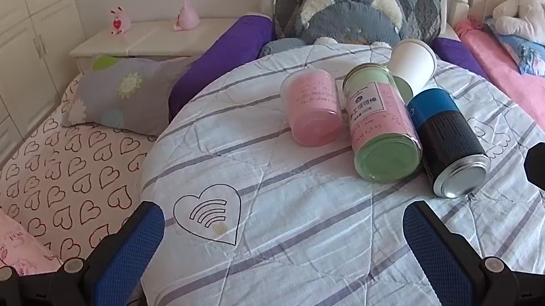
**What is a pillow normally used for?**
Resting your head on

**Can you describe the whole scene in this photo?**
A gripper is held over a bed-like surface covered in white fabric with grey stripes and a heart design, where several cups and cans lie together. Around it are a heart-patterned bed cover, pillows, purple fabric and pale cabinets. Two small pink ornaments sit on a light-coloured surface at the back.

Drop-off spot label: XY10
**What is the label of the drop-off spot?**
XY10

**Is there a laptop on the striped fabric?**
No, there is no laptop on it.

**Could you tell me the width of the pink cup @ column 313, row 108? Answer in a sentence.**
In reality, the pink cup @ column 313, row 108 is 2.3 inches wide.

